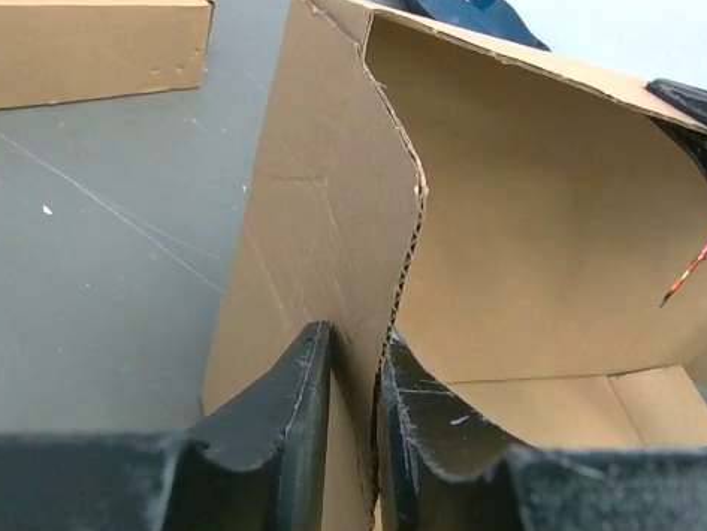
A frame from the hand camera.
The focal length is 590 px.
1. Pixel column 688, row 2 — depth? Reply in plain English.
Around 61.9 cm.
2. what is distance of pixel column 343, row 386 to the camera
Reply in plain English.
13.3 cm.
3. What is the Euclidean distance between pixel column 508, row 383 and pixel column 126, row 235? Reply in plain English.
Roughly 22.8 cm in a straight line.
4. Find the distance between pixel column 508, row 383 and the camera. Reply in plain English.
Its depth is about 33.7 cm.
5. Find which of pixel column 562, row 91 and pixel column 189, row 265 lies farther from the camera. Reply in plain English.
Pixel column 189, row 265.
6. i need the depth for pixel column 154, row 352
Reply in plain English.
Looks like 27.4 cm.
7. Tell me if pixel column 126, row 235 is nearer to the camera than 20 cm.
No.
